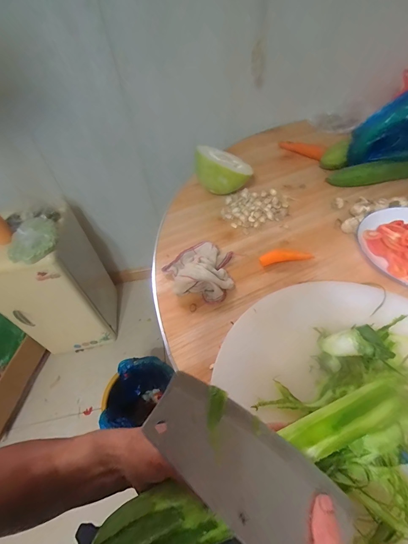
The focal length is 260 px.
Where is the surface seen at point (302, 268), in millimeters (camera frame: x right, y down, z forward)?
(206, -7, 547)

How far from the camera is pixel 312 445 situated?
0.773ft

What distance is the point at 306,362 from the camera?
399 millimetres

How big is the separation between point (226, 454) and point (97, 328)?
105.8 cm

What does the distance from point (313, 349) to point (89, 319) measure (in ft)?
3.180

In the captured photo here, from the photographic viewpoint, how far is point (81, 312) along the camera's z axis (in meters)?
1.073

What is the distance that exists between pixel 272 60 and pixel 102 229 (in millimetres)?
927

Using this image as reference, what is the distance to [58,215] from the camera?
3.301 ft

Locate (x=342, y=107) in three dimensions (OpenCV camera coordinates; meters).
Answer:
(0.519, -0.619, 0.982)

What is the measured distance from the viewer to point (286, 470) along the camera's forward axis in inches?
8.91

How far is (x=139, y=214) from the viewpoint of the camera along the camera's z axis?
1.243 meters

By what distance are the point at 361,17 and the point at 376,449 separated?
117.6 cm

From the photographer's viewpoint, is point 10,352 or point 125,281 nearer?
point 10,352

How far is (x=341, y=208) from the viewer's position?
0.663m

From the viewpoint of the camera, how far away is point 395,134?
642 millimetres

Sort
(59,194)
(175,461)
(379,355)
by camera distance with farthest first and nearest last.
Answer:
(59,194)
(379,355)
(175,461)

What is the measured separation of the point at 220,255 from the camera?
57.7cm

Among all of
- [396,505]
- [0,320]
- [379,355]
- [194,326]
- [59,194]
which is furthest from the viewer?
[0,320]

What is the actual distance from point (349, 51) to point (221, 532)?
4.162 feet

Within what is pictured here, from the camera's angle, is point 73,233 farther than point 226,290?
Yes

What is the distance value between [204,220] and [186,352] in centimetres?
35.4

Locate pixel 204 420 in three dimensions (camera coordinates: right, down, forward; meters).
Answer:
(0.001, 0.132, 0.233)

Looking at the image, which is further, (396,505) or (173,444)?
(396,505)
